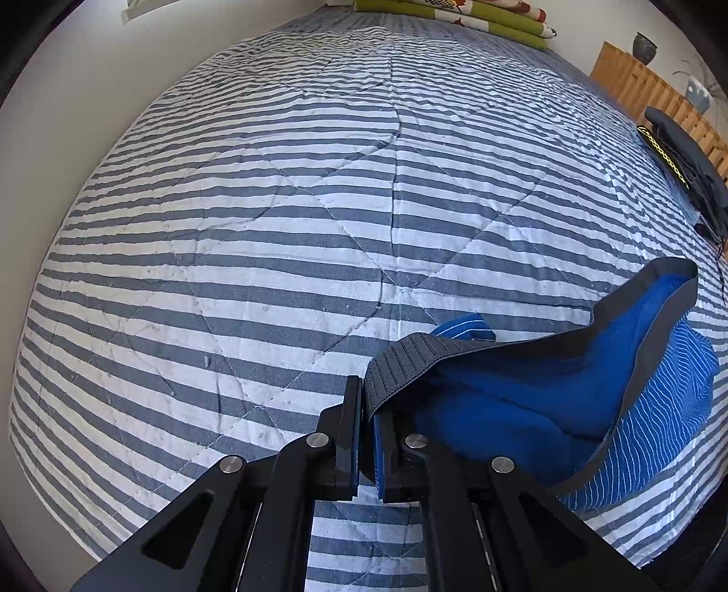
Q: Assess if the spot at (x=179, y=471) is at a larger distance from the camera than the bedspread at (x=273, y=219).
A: no
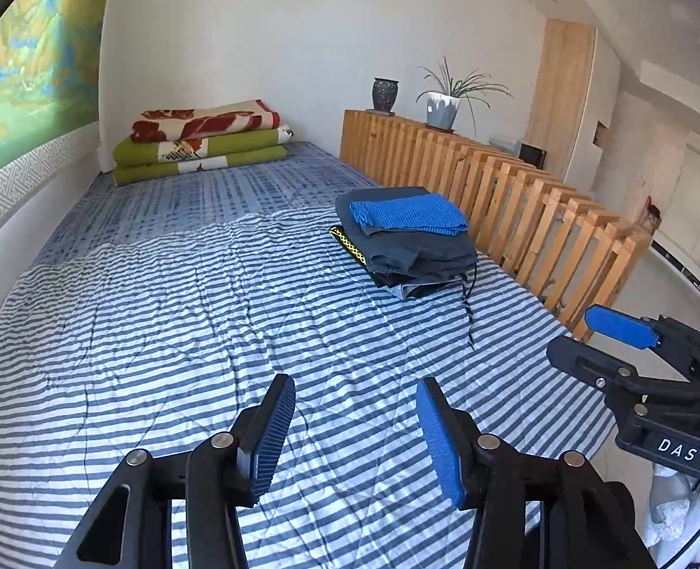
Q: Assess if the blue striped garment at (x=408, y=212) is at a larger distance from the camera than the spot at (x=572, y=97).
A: no
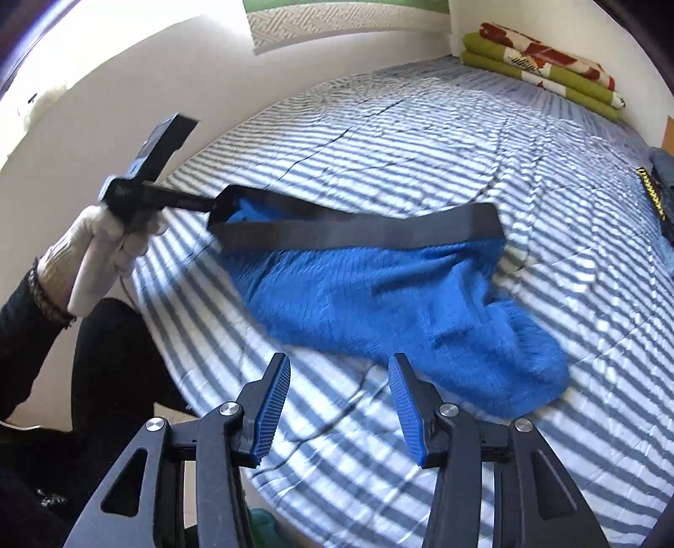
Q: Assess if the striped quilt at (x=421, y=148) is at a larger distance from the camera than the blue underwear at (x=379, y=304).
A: yes
